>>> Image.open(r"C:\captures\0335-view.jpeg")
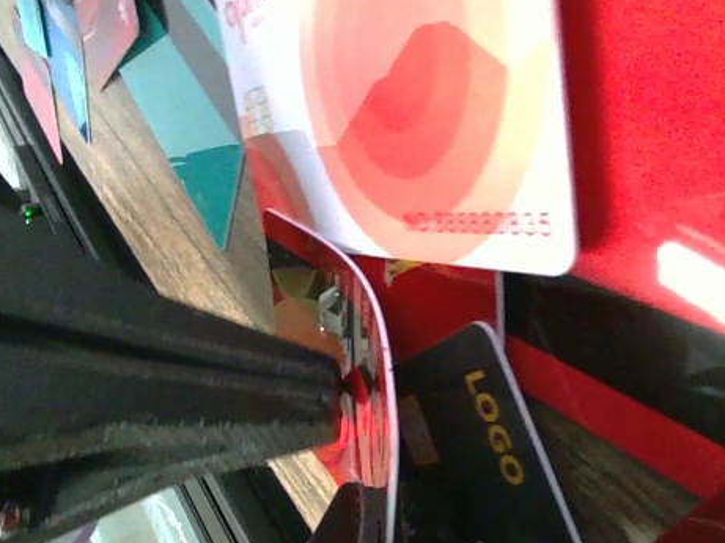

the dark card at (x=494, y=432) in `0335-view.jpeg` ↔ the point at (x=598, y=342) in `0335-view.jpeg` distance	2 cm
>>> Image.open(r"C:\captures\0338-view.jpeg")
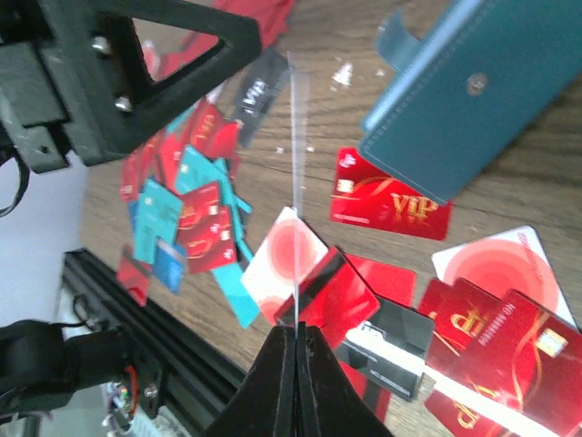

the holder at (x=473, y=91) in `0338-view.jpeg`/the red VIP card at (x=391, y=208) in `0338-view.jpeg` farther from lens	the red VIP card
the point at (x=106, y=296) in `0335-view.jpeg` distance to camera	9 cm
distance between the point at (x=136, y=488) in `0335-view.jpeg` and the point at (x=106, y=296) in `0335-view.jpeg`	4 cm
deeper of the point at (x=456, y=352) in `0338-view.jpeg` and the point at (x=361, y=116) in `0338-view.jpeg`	the point at (x=361, y=116) in `0338-view.jpeg`
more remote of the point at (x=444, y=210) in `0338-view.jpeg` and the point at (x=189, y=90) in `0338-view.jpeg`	the point at (x=444, y=210) in `0338-view.jpeg`
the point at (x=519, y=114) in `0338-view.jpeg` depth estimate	17 cm
